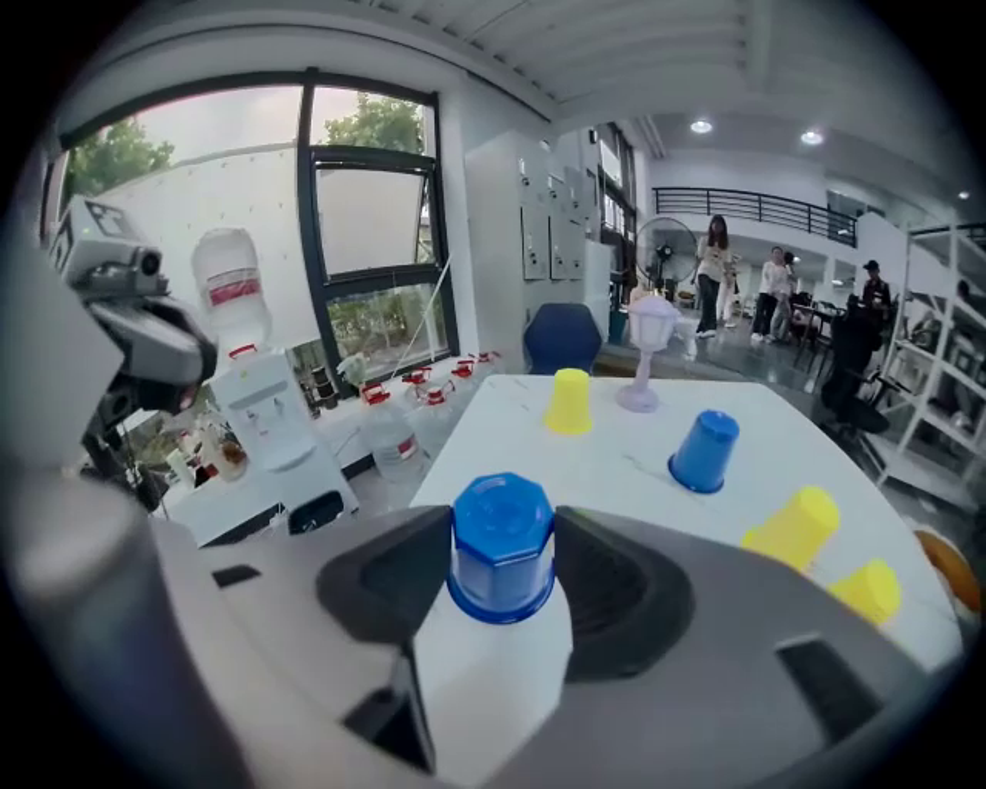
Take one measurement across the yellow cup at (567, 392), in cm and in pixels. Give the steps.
Real size: about 9.2 cm
Edges: (567, 369), (567, 433)
Size in pixels = 433 - 369 = 64 px
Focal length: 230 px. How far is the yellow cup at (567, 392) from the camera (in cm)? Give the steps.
Depth = focal length * real size / size in pixels = 230 * 9.2 / 64 = 33.1 cm
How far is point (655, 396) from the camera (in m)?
0.36
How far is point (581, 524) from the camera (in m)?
0.09
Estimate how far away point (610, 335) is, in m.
2.62
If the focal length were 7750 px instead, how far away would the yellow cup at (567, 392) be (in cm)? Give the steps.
Depth = focal length * real size / size in pixels = 7750 * 9.2 / 64 = 1114.1 cm
